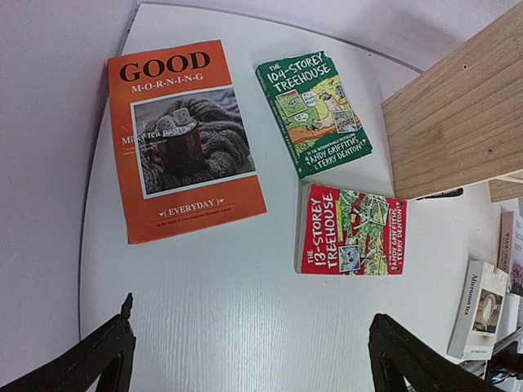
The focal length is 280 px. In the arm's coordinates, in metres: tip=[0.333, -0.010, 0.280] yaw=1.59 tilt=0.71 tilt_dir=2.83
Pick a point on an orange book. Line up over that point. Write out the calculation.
Orange book: pixel (184, 138)
Spot straight below the gripper: (197, 275)
Offset right in the picture ≈ -0.028 m
Offset up in the picture ≈ 0.175 m
Picture right, in the arm's axes = (cos(yaw), sin(yaw)) = (cos(1.59), sin(1.59)) = (-0.019, 1.000)
Picture up, in the arm's axes = (-sin(yaw), cos(yaw)) = (-1.000, -0.019)
Move = offset right * picture right + offset up * picture up = -0.028 * (-0.019, 1.000) + 0.175 * (-1.000, -0.019) = (-0.174, -0.031) m
Target = tip + move = (0.333, -0.010) + (-0.174, -0.031) = (0.159, -0.041) m
Distance to move = sqrt((-0.174)^2 + (-0.031)^2) = 0.177 m
Already lined up (within 0.02 m)? 0.177 >= 0.02, so no
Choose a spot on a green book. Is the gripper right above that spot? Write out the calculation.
Green book: pixel (315, 110)
Spot straight below the gripper: (197, 275)
Offset right in the picture ≈ 0.167 m
Offset up in the picture ≈ 0.250 m
Picture right, in the arm's axes = (cos(yaw), sin(yaw)) = (cos(1.59), sin(1.59)) = (-0.019, 1.000)
Picture up, in the arm's axes = (-sin(yaw), cos(yaw)) = (-1.000, -0.019)
Move = offset right * picture right + offset up * picture up = 0.167 * (-0.019, 1.000) + 0.250 * (-1.000, -0.019) = (-0.253, 0.162) m
Target = tip + move = (0.333, -0.010) + (-0.253, 0.162) = (0.080, 0.152) m
Distance to move = sqrt((-0.253)^2 + 0.162^2) = 0.300 m
Lined up (within 0.02 m)? 0.300 >= 0.02, so no
